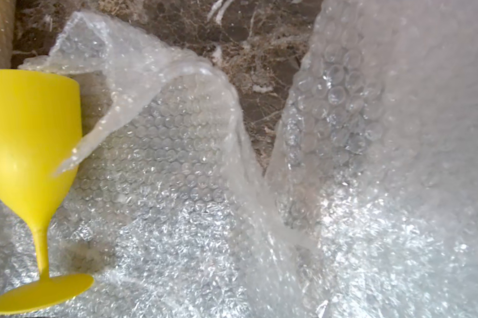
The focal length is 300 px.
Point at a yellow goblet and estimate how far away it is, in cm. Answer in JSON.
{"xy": [19, 106], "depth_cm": 22.0}
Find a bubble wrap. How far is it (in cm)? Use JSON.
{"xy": [471, 169], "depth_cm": 18.3}
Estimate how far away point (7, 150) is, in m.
0.221
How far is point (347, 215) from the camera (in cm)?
21.1
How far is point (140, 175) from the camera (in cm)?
27.0
